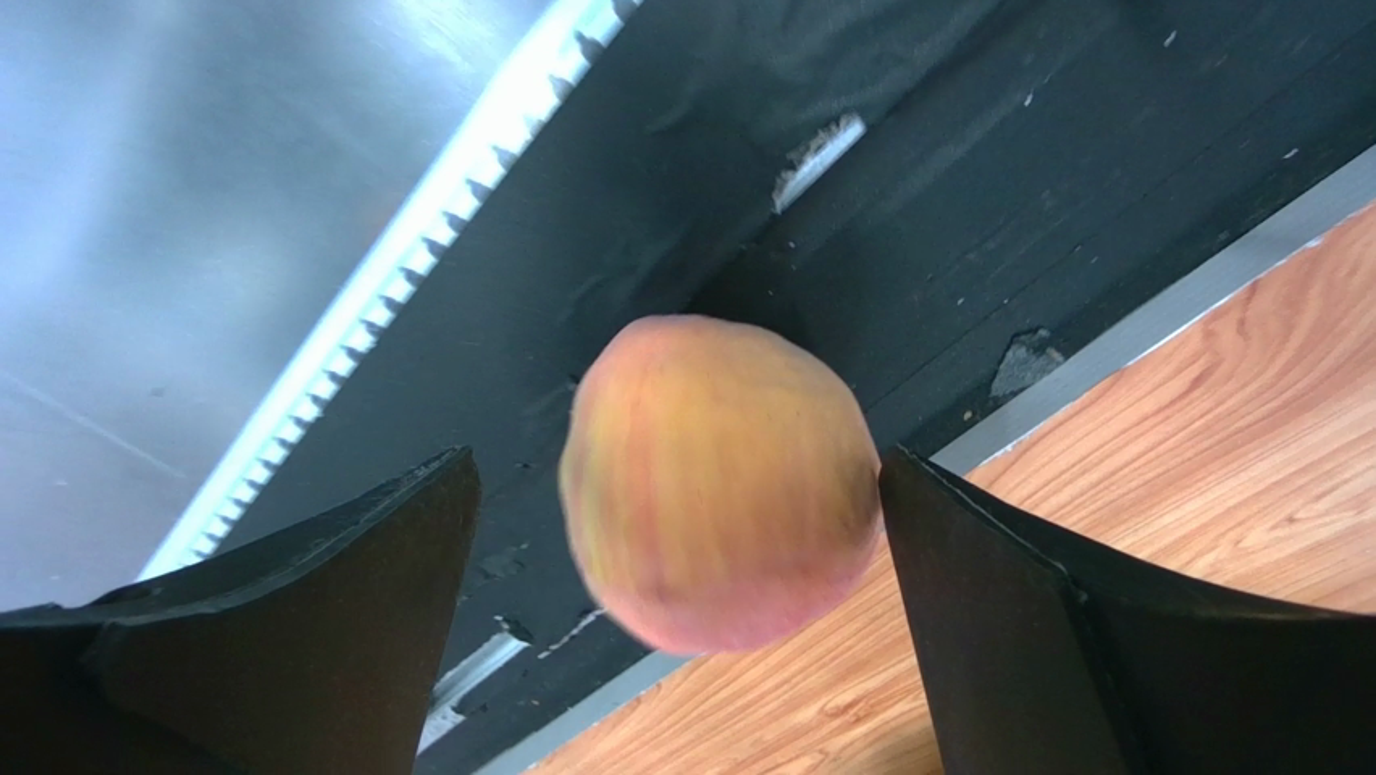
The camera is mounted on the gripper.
Side to side, the width of the peach is about 7cm.
The peach sits 14cm from the camera.
